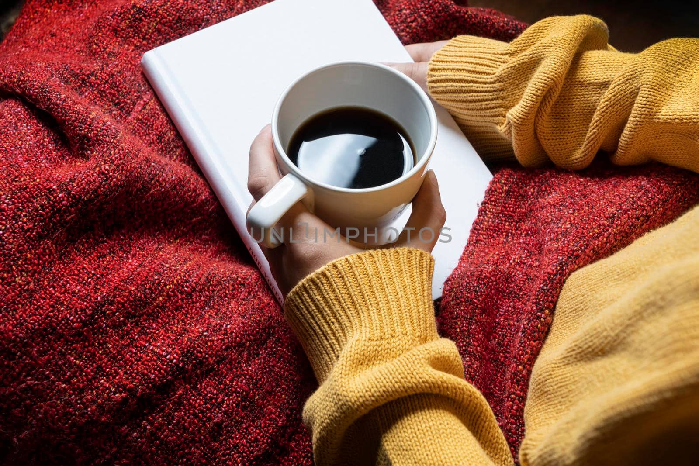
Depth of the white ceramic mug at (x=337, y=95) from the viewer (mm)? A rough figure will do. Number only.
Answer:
408
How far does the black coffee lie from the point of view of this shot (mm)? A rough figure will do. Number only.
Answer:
413
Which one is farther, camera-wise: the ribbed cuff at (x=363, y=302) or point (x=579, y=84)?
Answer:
point (x=579, y=84)
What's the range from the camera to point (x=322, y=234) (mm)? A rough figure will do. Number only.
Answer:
393
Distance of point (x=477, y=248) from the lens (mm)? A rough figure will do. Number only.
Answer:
450
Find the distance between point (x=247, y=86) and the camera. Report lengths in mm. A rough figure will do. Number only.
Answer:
474
